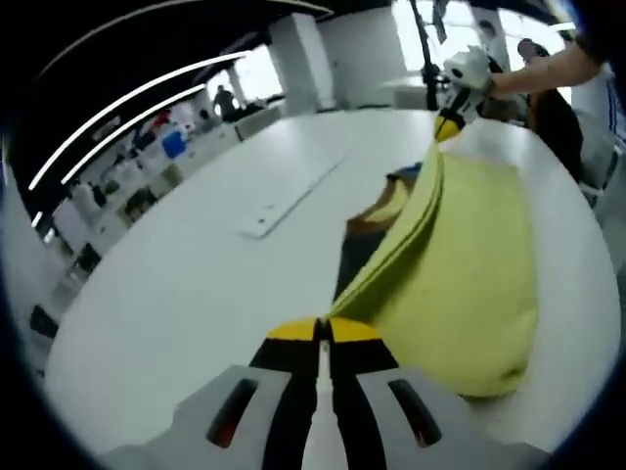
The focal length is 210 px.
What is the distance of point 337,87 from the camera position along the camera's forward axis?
11.997 feet

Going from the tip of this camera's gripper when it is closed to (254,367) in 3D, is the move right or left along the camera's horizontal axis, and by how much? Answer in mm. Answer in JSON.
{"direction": "left", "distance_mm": 22}

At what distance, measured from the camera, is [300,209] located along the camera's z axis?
0.312 metres

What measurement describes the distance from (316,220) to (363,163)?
174mm

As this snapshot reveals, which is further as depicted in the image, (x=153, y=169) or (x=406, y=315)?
(x=153, y=169)

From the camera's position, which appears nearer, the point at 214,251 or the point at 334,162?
the point at 214,251

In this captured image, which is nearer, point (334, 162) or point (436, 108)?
point (334, 162)

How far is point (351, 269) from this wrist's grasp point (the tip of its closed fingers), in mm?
84

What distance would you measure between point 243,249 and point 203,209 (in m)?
0.222

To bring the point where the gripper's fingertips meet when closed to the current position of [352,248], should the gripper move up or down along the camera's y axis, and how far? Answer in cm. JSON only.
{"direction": "up", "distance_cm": 3.3}

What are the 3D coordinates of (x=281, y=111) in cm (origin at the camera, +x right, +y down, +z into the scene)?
(-52.1, -157.7, 237.9)

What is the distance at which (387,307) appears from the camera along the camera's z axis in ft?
0.491

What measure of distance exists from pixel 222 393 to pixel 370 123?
694 mm

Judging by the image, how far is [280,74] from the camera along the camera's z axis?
351.7 cm

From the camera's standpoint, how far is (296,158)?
482mm

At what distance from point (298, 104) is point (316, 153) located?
2337 millimetres

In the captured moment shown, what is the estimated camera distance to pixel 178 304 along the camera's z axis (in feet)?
0.726

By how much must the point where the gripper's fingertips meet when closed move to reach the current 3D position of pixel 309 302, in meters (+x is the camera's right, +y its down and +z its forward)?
(-0.008, 0.017, 0.066)

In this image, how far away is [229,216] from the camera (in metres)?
0.352

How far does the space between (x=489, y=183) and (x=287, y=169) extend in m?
0.393

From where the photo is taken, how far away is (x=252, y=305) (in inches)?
7.92

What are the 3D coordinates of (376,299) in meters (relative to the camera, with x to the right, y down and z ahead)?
(0.044, 0.054, 0.155)

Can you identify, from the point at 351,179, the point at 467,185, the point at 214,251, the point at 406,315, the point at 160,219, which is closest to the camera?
the point at 406,315

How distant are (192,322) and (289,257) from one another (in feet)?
0.482

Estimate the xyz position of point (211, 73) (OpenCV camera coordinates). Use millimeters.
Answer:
(-3085, -4443, 4006)

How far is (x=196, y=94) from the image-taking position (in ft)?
13.227

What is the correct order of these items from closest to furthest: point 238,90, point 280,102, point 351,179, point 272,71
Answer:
point 351,179, point 280,102, point 272,71, point 238,90
